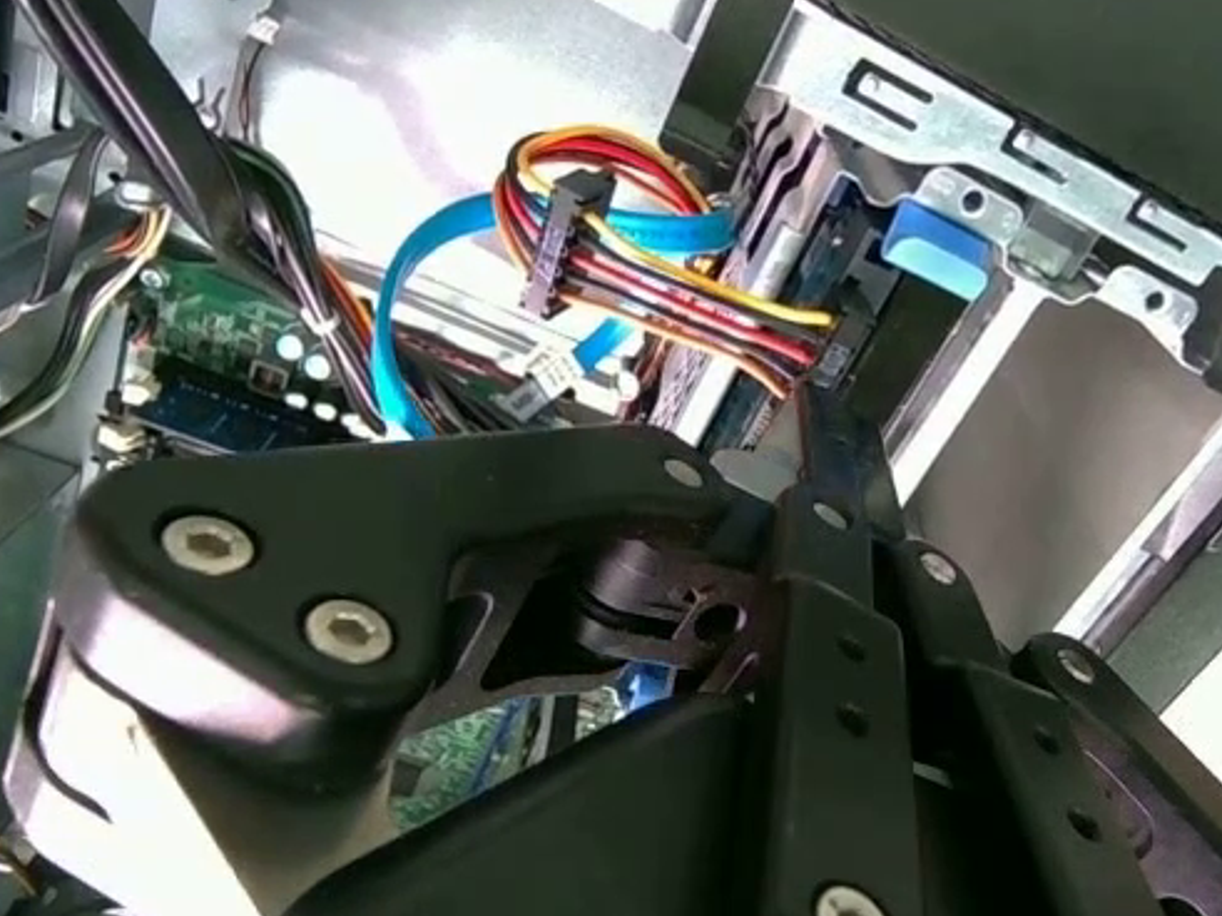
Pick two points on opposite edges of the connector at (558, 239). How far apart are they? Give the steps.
Actual size ≈ 2.5 cm
Endpoints: (526, 308), (592, 171)
Size in the image = √((592 - 526)² + (308 - 171)²) = 152 px
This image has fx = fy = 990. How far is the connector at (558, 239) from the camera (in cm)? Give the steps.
Distance = focal length · actual size / size in the image = 990 · 2.5 / 152 = 16.3 cm
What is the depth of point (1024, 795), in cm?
8.5
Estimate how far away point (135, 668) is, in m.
0.066
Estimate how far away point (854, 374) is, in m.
0.173
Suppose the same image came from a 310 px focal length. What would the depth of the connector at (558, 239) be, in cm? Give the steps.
Distance = focal length · actual size / size in the image = 310 · 2.5 / 152 = 5.1 cm
